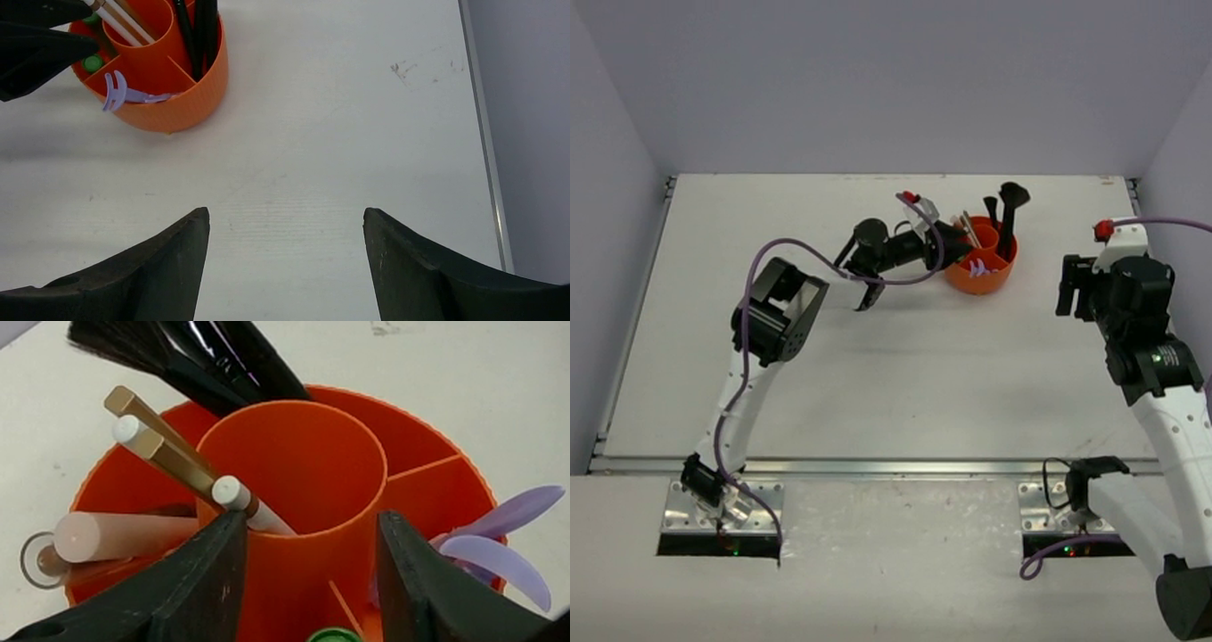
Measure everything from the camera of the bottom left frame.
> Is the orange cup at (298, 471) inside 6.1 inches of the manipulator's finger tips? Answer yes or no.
Yes.
